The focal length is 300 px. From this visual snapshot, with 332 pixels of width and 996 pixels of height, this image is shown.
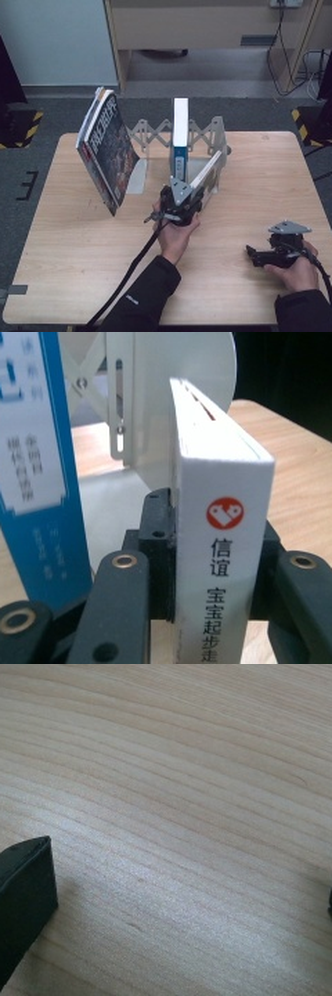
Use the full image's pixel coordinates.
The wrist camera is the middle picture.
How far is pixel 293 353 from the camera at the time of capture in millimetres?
1280

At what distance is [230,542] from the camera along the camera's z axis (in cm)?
6.6

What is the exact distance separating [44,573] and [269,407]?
5.110 feet

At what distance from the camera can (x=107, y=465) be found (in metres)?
0.34

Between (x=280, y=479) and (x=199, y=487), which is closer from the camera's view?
(x=199, y=487)

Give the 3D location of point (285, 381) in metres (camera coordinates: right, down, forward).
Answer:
(0.543, -0.532, 1.361)

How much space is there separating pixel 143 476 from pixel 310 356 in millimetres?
1224

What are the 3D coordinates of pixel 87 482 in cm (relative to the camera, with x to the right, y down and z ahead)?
(-8.1, -1.6, 31.0)

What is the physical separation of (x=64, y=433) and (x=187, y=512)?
0.05 meters

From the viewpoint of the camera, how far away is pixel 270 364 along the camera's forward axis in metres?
1.39

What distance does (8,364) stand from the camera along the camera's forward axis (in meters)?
0.07

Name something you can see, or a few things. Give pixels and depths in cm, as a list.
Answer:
- blue-spined book [10,436]: 8.3 cm

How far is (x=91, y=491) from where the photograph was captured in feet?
0.97

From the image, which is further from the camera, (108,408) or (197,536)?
(108,408)

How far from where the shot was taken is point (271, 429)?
0.44m

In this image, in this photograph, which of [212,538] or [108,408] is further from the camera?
[108,408]

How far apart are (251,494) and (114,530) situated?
20.9cm

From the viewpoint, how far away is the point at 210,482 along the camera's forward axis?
61mm
